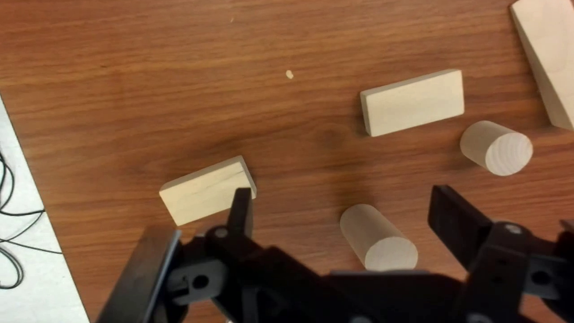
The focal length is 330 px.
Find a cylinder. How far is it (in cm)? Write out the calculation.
Location: (385, 251)
Edges: (360, 259), (393, 224)
Size in the image = √((393 - 360)² + (259 - 224)²) = 48 px
True size ≈ 3.1 cm
Depth = focal length · true size / size in the image = 330 · 3.1 / 48 = 21.3 cm
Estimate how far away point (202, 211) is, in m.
0.233
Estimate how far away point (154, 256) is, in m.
0.099
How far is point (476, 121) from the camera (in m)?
0.231
